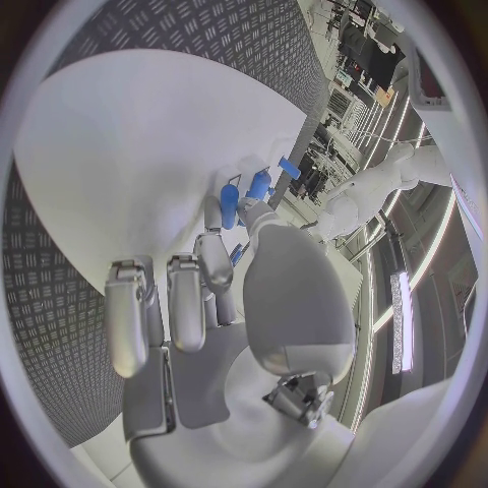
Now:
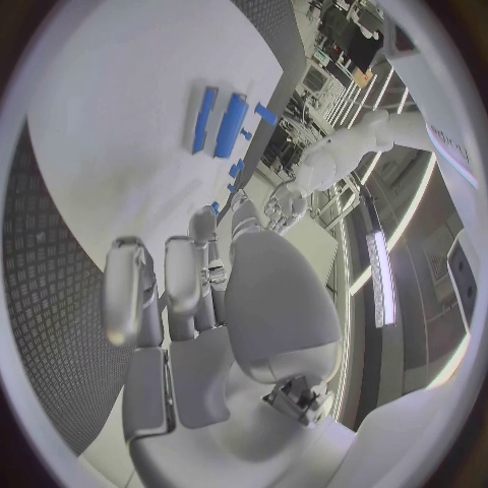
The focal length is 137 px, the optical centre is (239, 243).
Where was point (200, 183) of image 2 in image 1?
[225, 240]
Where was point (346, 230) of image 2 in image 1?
[372, 261]
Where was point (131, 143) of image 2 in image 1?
[162, 242]
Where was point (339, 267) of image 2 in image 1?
[363, 301]
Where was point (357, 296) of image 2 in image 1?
[380, 334]
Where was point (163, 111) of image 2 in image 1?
[187, 209]
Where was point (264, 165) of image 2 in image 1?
[291, 193]
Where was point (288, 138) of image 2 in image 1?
[313, 166]
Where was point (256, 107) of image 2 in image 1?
[279, 161]
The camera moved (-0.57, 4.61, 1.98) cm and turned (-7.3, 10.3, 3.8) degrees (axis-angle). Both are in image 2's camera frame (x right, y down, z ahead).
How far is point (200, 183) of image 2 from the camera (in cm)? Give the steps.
Match in image 1: (225, 240)
Lens distortion: too large to triangulate
Estimated depth ≈ 20.5 cm
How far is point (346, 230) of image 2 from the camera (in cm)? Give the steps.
Match in image 1: (372, 261)
Lens distortion: too large to triangulate
Estimated depth ≈ 208.5 cm
